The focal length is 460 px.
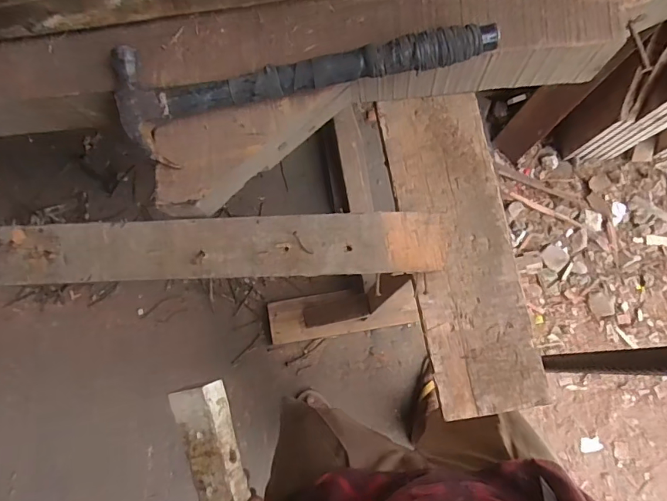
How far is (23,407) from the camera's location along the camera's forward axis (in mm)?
1242

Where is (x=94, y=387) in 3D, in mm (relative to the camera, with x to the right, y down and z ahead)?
(-639, 366, 1248)

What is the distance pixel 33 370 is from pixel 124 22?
3.819 feet

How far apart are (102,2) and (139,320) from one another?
99.4 centimetres

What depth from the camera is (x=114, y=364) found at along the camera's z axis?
1248 millimetres

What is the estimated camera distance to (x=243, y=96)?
0.408 m

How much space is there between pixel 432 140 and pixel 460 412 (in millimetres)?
273

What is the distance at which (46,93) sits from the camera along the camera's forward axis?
1.392 feet

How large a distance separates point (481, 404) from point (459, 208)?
19.3cm

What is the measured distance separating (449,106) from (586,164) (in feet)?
3.194

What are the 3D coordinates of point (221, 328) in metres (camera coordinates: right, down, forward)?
(-0.296, 0.206, 1.230)

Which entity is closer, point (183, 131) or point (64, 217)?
point (183, 131)

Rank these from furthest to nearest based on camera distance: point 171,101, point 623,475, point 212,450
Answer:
1. point 623,475
2. point 212,450
3. point 171,101

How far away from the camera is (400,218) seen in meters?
0.434

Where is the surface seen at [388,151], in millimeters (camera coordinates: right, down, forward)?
(58, -104, 488)

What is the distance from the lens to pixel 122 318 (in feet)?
4.126

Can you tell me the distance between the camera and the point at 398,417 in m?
1.207

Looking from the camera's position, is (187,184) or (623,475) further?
(623,475)

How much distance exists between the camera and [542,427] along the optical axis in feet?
3.994

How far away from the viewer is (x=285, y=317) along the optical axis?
1208mm

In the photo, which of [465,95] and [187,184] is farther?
[465,95]

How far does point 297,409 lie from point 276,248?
0.424 metres

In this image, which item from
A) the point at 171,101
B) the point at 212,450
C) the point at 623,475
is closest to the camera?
the point at 171,101
